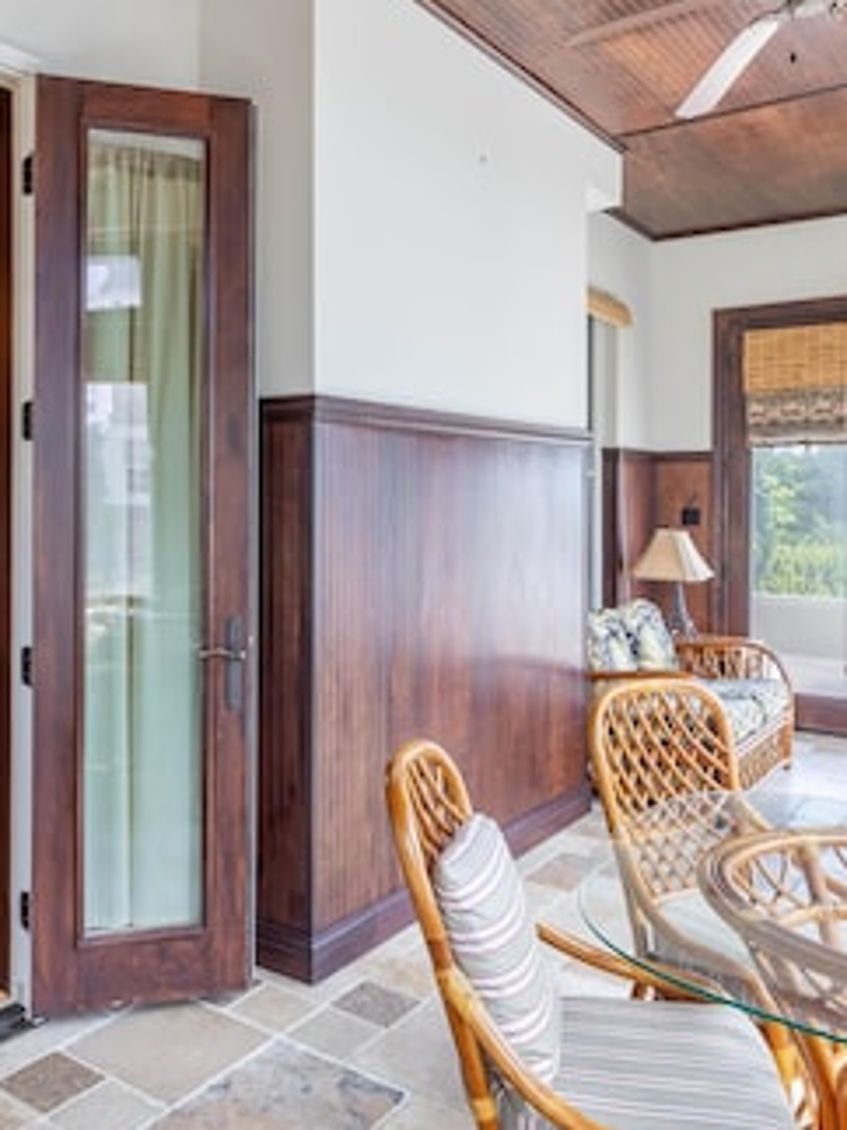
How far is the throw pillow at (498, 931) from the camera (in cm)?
150.6
